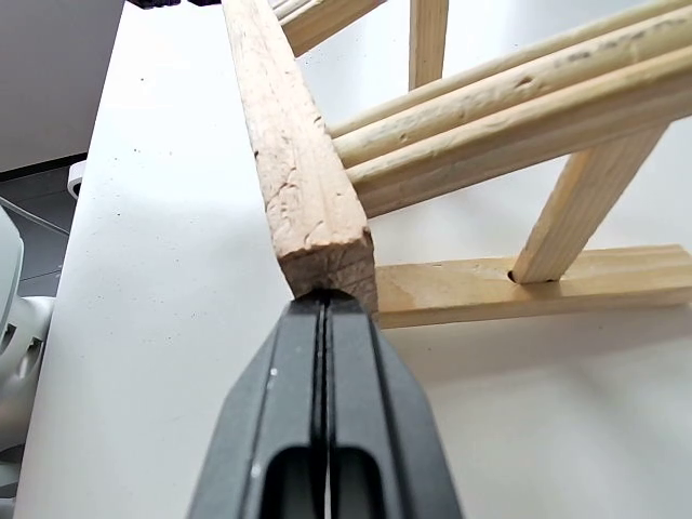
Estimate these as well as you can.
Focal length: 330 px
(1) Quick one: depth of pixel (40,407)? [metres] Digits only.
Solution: 0.204
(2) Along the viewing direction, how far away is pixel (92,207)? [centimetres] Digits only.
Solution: 30.6
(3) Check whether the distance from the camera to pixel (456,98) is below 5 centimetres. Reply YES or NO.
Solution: NO
